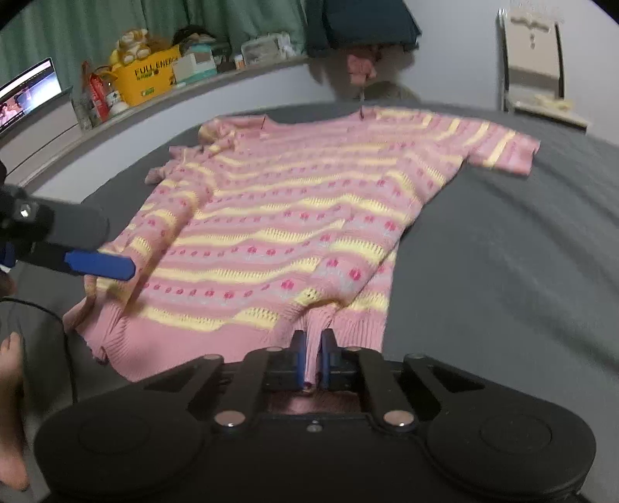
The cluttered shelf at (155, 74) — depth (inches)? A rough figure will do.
34 in
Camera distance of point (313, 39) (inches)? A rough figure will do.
43 in
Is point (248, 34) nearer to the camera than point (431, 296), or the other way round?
point (431, 296)
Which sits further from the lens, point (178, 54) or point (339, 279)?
point (178, 54)
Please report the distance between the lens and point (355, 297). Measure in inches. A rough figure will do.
7 in
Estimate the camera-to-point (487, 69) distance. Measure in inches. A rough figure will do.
44 in
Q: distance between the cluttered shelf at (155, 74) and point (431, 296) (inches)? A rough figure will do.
52 in
